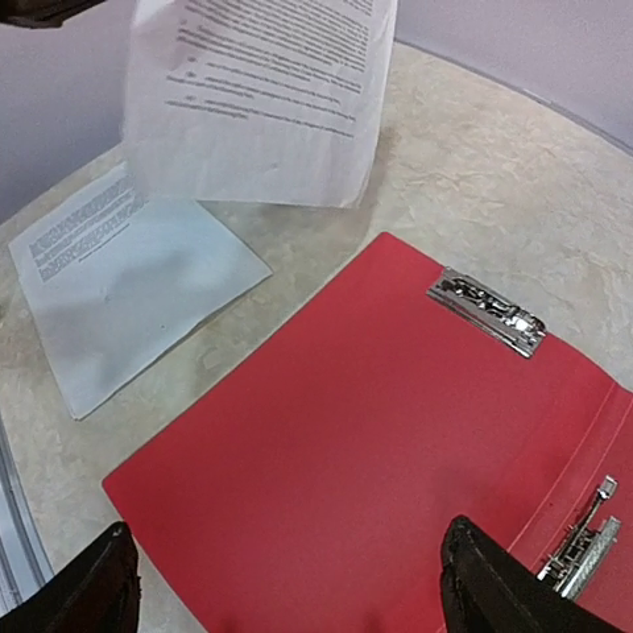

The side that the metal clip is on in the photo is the right.
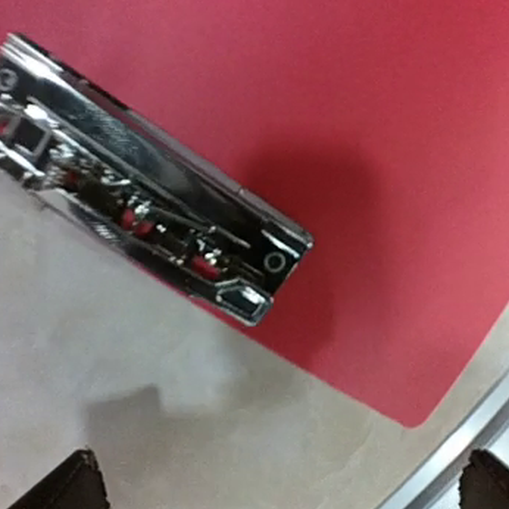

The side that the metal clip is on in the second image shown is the left.
